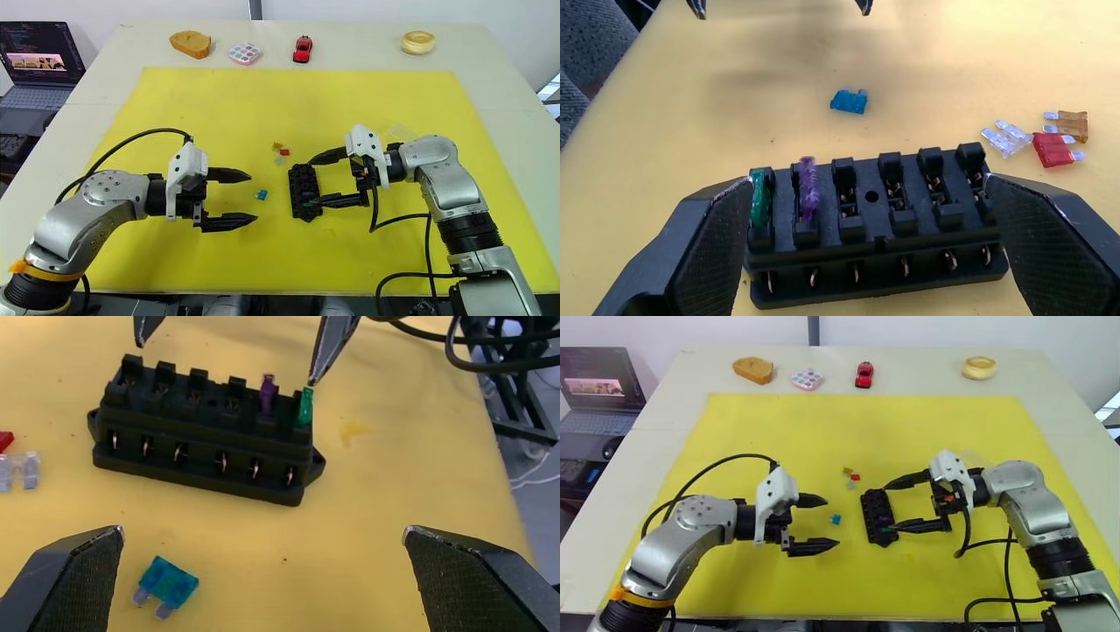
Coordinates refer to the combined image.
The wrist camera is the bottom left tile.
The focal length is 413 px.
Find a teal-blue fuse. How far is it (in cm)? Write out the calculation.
Pixel: (167, 583)
Edge pixels: (142, 576), (185, 602)
Size in the image = √((185 - 142)² + (602 - 576)²) = 50 px
Actual size ≈ 1.7 cm
Distance = focal length × actual size / size in the image = 413 × 1.7 / 50 = 14.0 cm
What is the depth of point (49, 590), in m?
0.066
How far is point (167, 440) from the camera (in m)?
0.176
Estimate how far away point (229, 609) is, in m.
0.145
